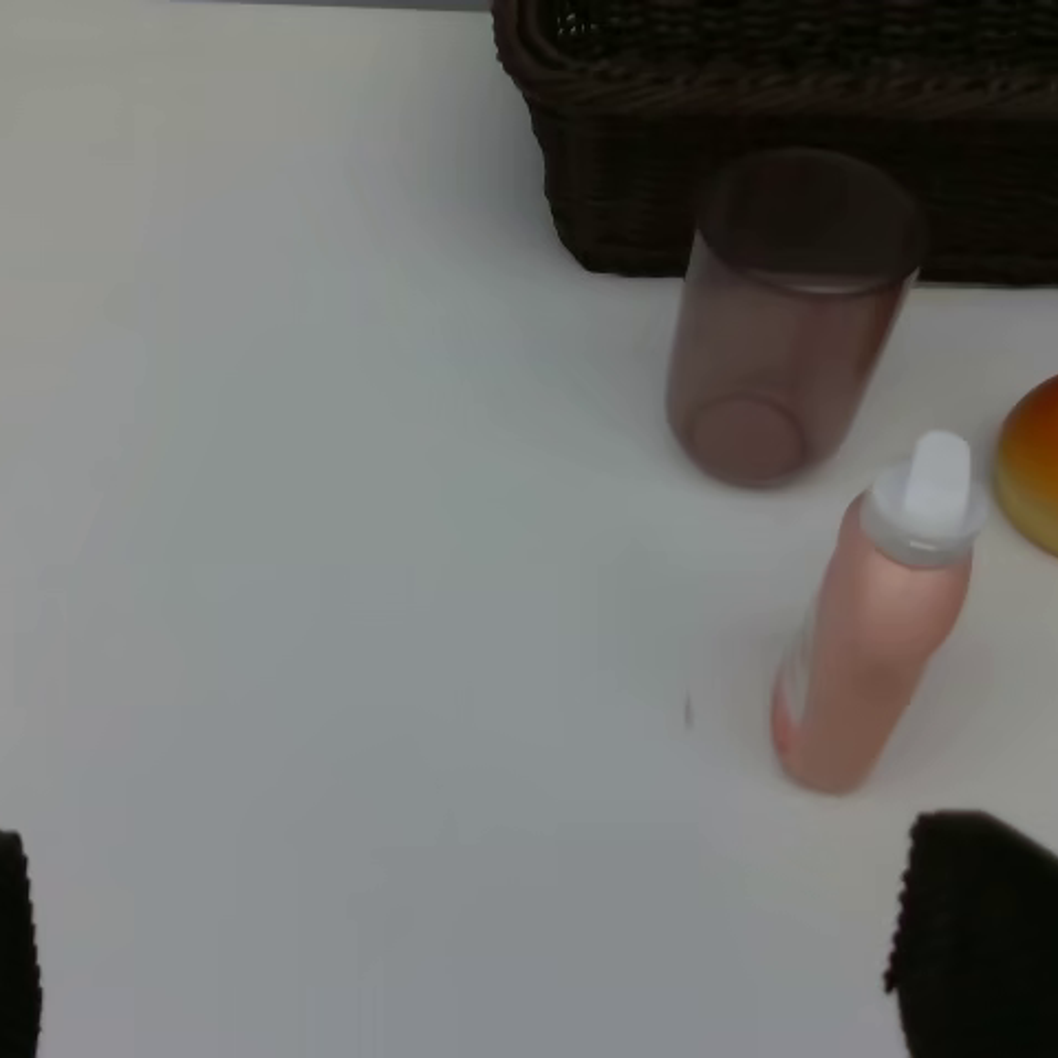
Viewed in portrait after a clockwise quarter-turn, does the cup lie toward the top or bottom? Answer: Bottom
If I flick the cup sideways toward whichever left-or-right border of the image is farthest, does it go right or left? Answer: Left
